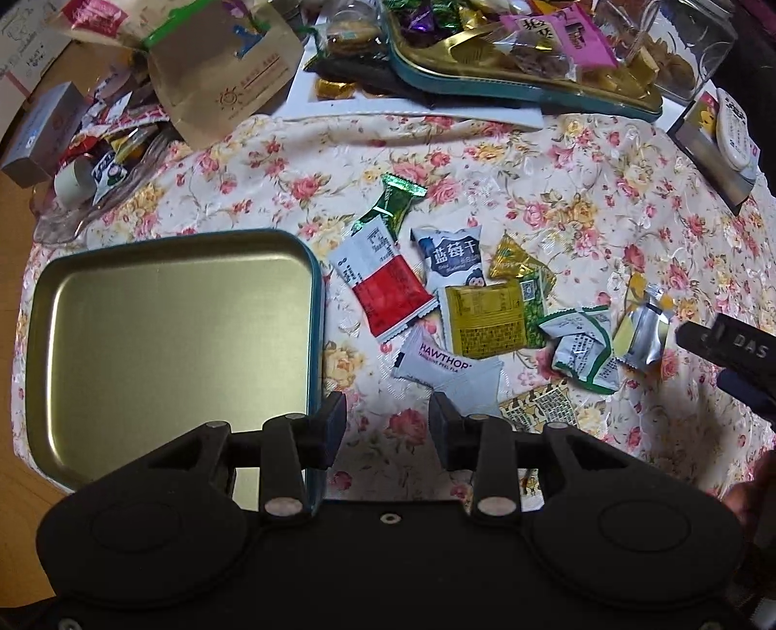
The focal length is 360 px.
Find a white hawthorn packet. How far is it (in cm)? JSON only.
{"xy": [446, 368], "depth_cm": 21.6}
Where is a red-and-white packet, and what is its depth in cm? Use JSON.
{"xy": [383, 286], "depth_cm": 22.9}
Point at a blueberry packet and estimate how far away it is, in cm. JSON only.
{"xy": [451, 254], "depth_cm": 22.8}
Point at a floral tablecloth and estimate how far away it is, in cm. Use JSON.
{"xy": [557, 160], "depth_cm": 26.4}
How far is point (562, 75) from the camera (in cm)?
21.2
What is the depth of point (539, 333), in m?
0.23
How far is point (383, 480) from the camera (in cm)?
21.6
